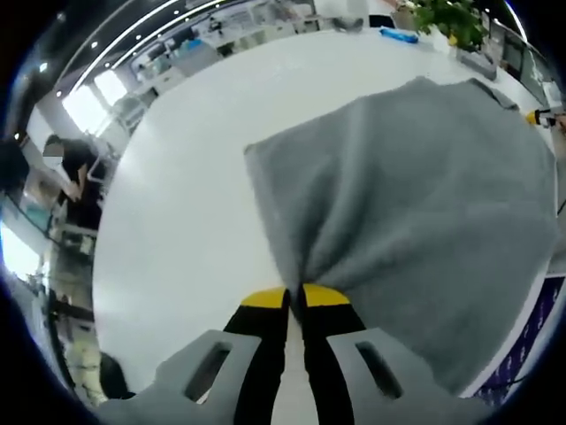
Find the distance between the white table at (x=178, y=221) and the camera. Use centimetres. Approximately 19.8 cm.
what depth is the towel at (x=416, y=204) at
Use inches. Approximately 5.1 in.
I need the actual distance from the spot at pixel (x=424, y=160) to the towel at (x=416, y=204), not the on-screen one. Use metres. Approximately 0.050 m.
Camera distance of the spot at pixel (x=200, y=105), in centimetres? Approximately 39.0 cm.
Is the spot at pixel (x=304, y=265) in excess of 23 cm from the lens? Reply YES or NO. NO.
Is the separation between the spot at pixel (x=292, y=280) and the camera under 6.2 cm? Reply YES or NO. NO.
